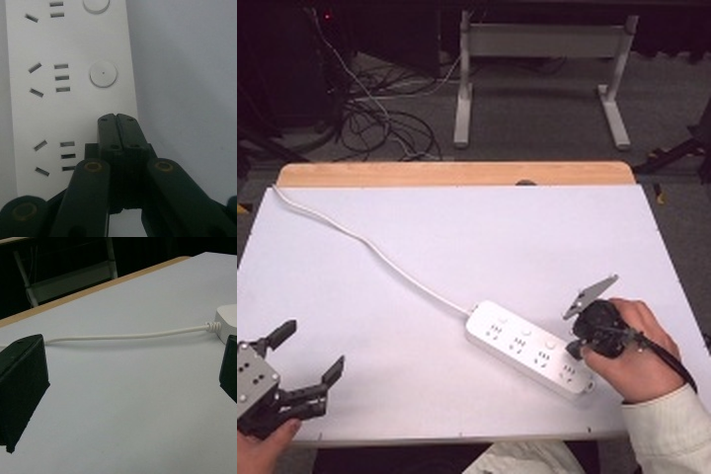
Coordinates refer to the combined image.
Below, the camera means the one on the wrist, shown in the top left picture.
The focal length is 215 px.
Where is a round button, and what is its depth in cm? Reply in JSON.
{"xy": [101, 74], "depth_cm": 11.3}
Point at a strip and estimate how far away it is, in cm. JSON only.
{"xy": [65, 99], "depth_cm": 11.4}
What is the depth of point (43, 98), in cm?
11.4
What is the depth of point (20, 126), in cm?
11.4
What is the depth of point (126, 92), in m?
0.11
